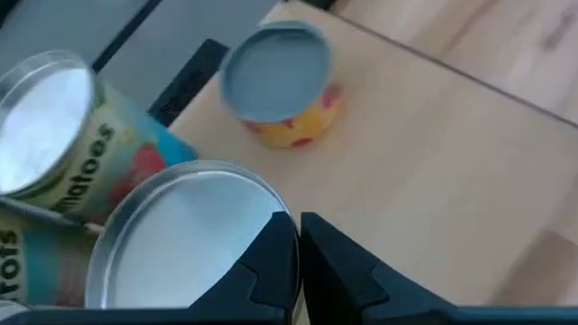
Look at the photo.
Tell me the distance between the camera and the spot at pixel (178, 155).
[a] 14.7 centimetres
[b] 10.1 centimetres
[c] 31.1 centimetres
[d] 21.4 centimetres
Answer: d
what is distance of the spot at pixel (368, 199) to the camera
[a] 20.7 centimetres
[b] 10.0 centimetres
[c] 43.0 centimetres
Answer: a
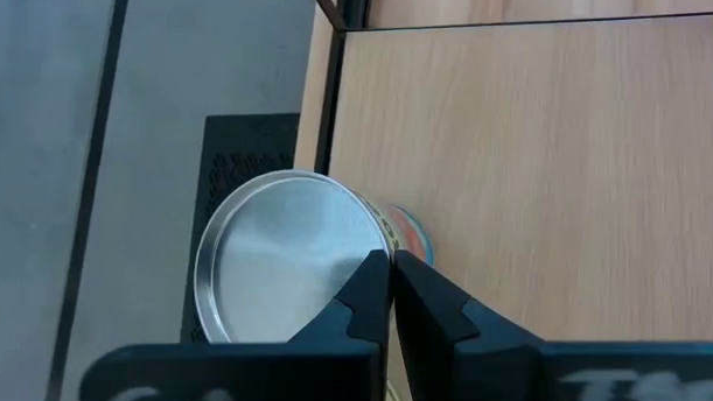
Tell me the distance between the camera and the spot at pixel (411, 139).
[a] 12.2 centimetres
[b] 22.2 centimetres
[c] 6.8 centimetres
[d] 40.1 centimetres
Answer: b
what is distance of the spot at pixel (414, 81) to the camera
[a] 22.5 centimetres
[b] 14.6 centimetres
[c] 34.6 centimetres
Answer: a
